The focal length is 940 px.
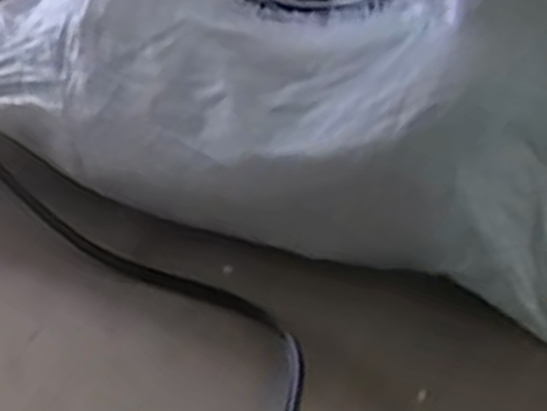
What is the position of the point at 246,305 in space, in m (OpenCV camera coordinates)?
(-0.019, 0.072, 0.680)

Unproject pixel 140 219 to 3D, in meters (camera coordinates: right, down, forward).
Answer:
(-0.102, 0.011, 0.720)

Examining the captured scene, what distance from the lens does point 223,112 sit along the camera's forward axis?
66.0cm

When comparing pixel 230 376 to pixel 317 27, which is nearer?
pixel 230 376

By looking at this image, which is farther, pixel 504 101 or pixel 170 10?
pixel 170 10

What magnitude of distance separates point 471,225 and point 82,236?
29.5cm

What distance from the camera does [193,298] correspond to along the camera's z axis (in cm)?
69.1

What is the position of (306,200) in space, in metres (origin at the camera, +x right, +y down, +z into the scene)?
(0.022, -0.003, 0.639)

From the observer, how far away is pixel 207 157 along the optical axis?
661mm

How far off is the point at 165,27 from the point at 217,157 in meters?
0.120

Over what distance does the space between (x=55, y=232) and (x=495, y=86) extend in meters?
0.344

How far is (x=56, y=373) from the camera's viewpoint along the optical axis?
0.657m

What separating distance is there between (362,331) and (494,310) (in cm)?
8.9

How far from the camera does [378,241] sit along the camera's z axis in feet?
2.115

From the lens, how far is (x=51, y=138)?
0.717m

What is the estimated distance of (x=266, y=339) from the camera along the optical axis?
25.93 inches

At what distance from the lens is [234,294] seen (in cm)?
68.4

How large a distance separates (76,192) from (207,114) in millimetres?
138

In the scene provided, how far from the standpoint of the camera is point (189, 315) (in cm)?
68.2

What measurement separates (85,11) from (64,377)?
0.909 ft

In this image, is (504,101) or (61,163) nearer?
(504,101)
